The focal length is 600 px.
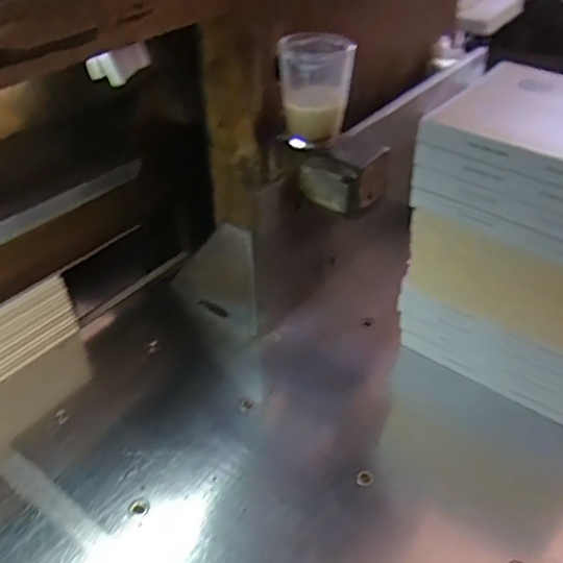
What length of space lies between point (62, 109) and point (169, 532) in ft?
1.225

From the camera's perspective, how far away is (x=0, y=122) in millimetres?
430

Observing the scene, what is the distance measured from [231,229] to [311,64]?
174 mm

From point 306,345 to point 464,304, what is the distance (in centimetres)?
18.0

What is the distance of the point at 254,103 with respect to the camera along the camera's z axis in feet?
1.822

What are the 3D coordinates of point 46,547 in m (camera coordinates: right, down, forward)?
(-0.185, 0.210, 0.473)

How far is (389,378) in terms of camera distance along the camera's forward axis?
2.085 feet

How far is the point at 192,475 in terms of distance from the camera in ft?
1.721

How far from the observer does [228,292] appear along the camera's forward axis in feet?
2.128

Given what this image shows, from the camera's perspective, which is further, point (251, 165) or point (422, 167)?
point (251, 165)

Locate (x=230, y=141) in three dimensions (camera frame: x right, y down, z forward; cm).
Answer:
(-5.0, -13.9, 59.4)

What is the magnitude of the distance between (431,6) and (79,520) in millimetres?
678

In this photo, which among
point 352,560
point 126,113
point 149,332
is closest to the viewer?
point 352,560

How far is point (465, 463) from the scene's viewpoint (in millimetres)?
603

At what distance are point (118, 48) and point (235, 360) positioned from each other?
345mm

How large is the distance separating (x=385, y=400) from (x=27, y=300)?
38.3cm

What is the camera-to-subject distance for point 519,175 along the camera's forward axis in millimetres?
456

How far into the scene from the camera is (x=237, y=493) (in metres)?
0.508

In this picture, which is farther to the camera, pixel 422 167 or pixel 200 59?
pixel 200 59

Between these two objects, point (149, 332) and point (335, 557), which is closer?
point (335, 557)

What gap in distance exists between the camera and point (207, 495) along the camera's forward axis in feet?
1.664

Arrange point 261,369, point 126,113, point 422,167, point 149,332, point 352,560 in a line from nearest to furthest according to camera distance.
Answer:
point 352,560
point 422,167
point 126,113
point 261,369
point 149,332

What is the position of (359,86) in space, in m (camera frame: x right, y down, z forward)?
(0.098, -0.247, 0.758)
